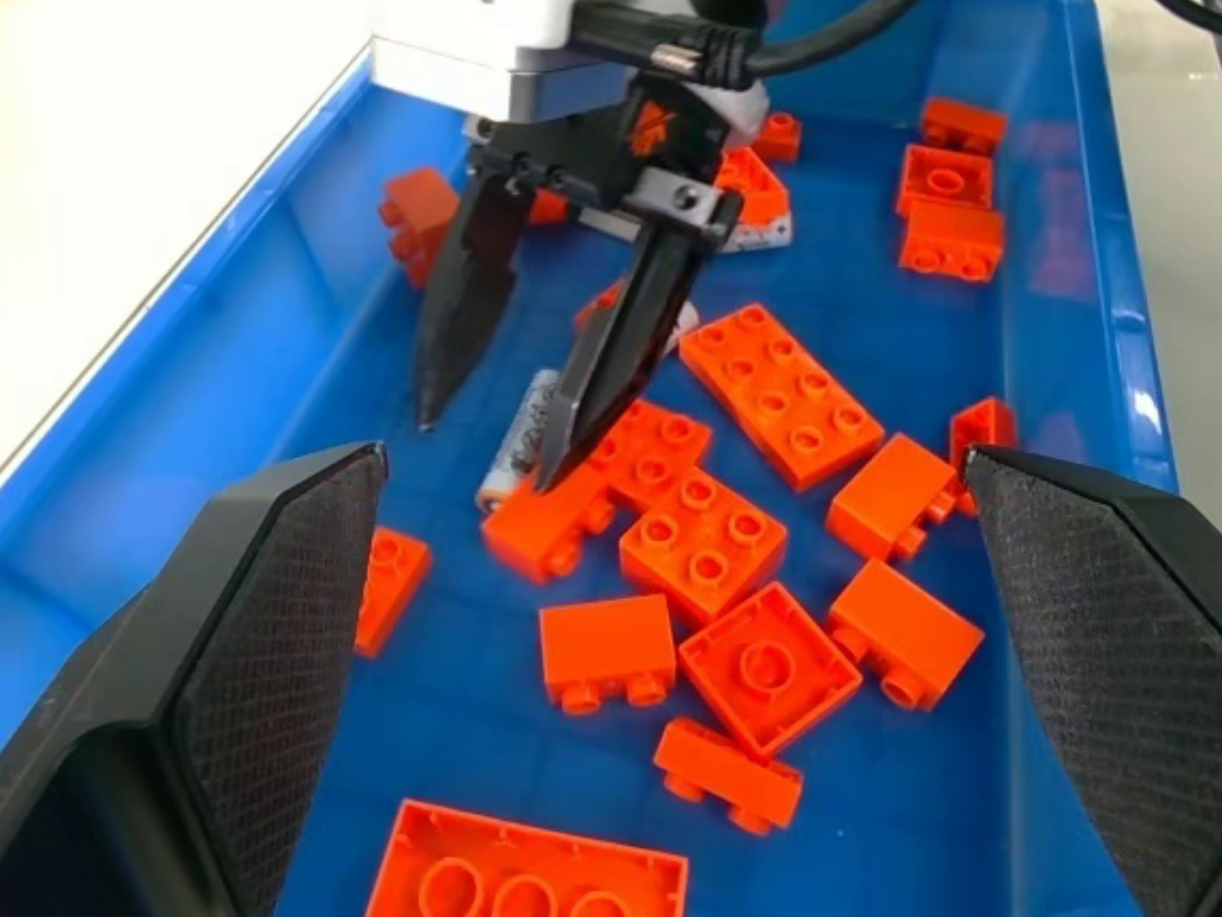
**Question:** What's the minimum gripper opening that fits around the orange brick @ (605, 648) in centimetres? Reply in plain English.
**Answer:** Close to 2.1 centimeters.

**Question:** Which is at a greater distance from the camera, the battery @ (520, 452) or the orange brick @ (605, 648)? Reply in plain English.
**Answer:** The battery is farther.

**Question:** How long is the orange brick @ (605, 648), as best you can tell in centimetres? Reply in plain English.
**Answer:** Estimated 2.9 centimeters.

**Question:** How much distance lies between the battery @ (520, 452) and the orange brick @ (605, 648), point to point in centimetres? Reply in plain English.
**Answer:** They're about 6.2 centimeters apart.

